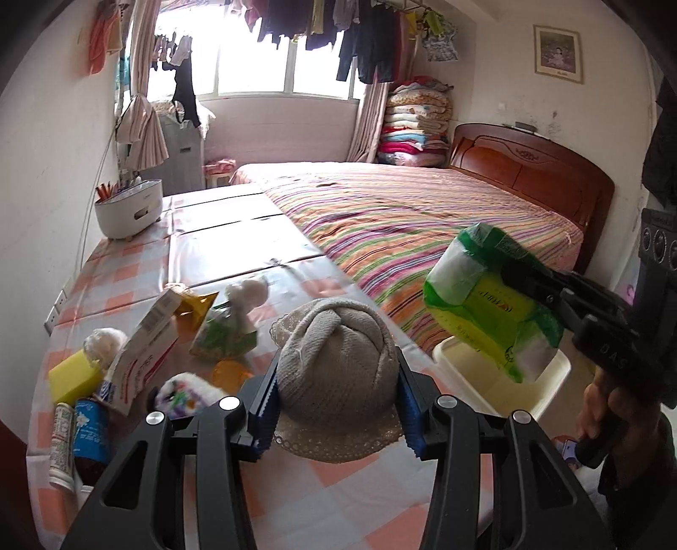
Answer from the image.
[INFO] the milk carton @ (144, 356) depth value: 212mm
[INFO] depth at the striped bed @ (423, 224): 669mm
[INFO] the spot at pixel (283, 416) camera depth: 93mm
